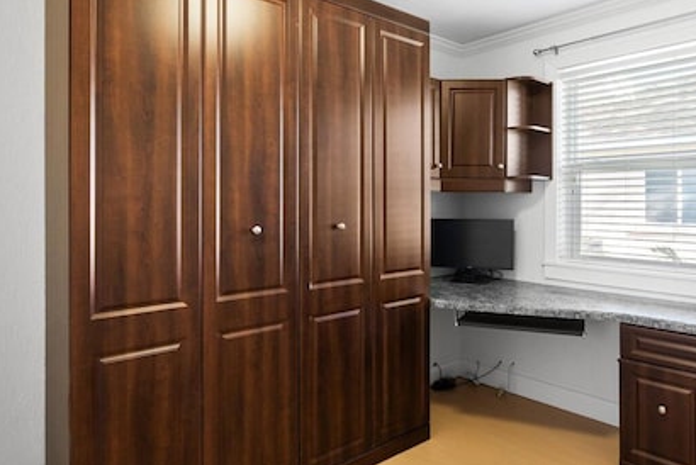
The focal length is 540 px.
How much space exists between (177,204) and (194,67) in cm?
54

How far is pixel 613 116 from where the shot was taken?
10.7 ft

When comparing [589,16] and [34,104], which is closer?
[34,104]

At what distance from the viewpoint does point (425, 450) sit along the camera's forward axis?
9.79 ft

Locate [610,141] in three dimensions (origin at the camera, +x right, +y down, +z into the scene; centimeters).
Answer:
(166, -57, 328)

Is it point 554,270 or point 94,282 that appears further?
point 554,270

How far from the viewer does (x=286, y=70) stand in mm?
2382

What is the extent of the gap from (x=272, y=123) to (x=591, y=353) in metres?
2.47

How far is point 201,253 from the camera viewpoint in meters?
2.17

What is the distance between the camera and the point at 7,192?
88.3 inches

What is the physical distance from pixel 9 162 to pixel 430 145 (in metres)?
2.00

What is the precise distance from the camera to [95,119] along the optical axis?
75.1 inches

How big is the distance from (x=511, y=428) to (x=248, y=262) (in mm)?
1996

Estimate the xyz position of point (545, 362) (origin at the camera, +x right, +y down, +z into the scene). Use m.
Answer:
(1.35, 0.88, 3.62)

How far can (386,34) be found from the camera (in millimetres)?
2786

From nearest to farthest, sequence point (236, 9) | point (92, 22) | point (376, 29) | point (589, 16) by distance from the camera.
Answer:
point (92, 22) → point (236, 9) → point (376, 29) → point (589, 16)

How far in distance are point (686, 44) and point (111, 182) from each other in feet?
9.87

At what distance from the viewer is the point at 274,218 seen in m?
2.37

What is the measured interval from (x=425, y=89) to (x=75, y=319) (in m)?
2.07

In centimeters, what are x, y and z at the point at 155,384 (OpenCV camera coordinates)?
(-71, 56, 208)

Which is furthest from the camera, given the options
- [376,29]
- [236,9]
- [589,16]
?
[589,16]

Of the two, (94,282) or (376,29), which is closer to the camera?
(94,282)

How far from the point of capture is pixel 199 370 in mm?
2196
